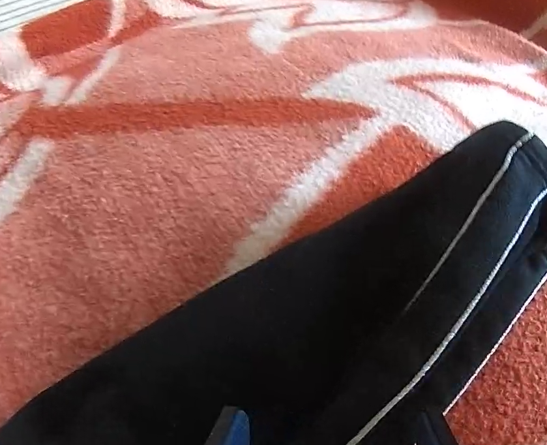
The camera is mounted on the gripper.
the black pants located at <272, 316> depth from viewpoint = 16.1 centimetres
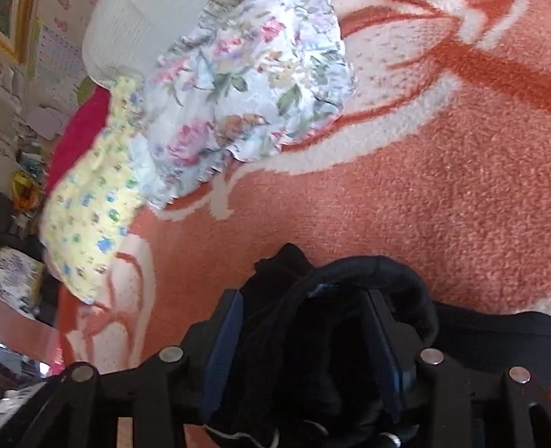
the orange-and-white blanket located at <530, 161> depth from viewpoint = 14.8 centimetres
